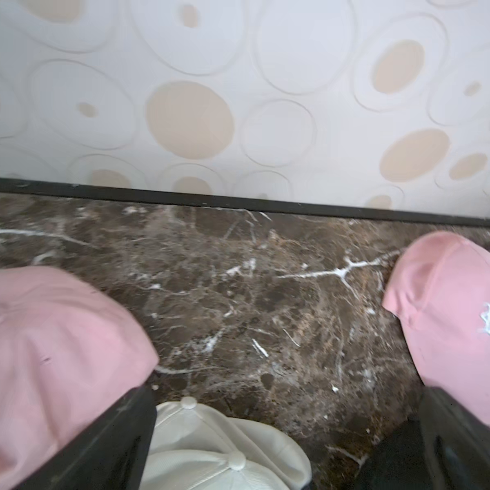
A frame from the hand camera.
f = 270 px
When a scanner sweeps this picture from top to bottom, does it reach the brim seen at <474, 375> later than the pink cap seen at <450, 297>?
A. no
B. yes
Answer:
B
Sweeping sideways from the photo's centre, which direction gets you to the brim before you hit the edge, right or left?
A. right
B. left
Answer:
A
